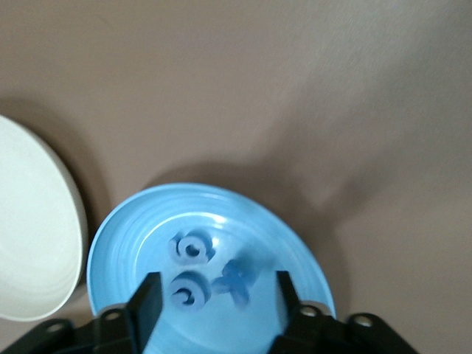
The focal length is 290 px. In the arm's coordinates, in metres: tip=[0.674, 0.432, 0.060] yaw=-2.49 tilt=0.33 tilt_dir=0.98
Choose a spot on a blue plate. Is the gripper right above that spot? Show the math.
Blue plate: at (217, 246)
Going straight down, the gripper lands at: (245, 241)
Gap right in the image ≈ -0.023 m
Gap up in the image ≈ -0.007 m
Image right, in the arm's axes = (cos(yaw), sin(yaw)) = (cos(-2.49), sin(-2.49)) = (-0.795, -0.606)
Image up, in the arm's axes = (-sin(yaw), cos(yaw)) = (0.606, -0.795)
Move = gap right × image right + gap up × image up = -0.023 × (-0.795, -0.606) + (-0.007) × (0.606, -0.795) = (0.014, 0.020) m
Goal = tip + move = (0.674, 0.432) + (0.014, 0.020) = (0.688, 0.452) m
Distance to move = √(0.014² + 0.020²) = 0.024 m
Lined up (within 0.02 m)? 0.024 ≥ 0.02, so no
